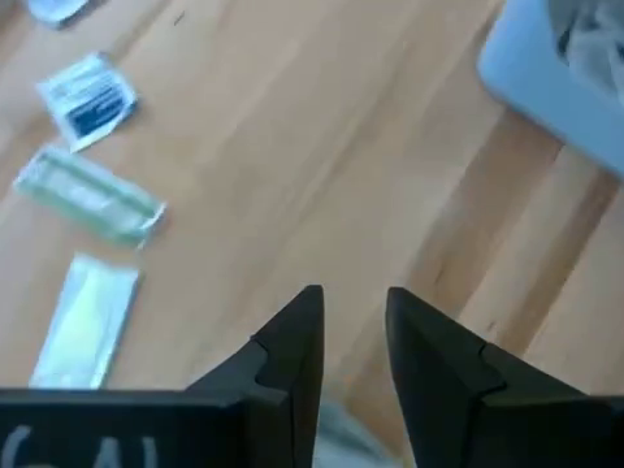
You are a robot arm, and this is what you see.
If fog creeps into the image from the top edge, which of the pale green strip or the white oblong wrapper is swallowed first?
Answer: the pale green strip
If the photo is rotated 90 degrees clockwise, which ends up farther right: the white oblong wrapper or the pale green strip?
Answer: the pale green strip
